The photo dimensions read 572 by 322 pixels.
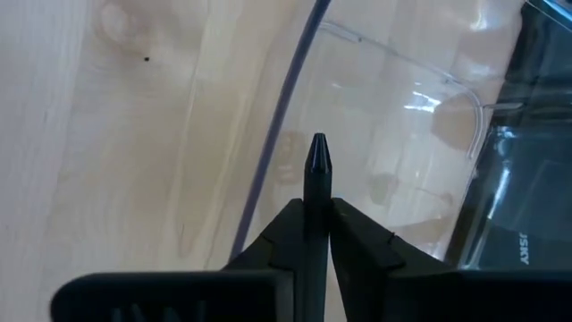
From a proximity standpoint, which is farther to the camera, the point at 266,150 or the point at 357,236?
the point at 266,150

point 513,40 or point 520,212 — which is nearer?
point 513,40

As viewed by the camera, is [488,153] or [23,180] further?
[488,153]

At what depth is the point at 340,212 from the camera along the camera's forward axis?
0.088 meters

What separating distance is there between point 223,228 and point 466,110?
0.169 m

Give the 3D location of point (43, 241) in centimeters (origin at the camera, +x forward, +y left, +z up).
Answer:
(13.0, 11.2, -3.5)

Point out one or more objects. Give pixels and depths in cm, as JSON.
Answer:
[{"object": "black pen", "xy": [318, 165], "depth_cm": 10.0}]

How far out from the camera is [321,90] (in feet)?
0.510

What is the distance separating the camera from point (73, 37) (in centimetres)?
12.0

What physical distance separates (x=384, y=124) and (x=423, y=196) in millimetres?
59

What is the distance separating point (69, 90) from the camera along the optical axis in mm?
123

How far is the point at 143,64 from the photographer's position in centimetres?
12.9

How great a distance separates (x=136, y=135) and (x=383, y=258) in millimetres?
121

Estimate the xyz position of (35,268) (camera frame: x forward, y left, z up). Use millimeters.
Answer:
(132, 116, -48)

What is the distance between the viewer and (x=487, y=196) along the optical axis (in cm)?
20.8

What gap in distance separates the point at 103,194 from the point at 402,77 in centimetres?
17.0

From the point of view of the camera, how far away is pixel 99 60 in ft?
0.406

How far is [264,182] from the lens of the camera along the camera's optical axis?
155 millimetres
